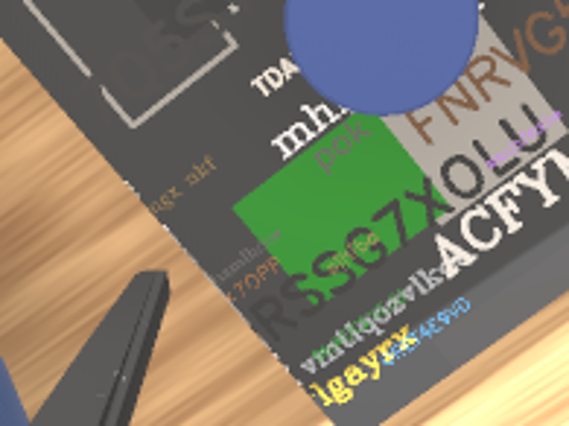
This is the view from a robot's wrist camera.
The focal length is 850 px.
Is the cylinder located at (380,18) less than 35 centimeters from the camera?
Yes.

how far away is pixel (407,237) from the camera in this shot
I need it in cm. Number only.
22.4

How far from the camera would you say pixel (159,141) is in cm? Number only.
22.3

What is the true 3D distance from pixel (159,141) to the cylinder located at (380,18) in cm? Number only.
7.6

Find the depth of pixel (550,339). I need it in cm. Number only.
24.3

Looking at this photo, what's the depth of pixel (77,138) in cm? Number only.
24.0

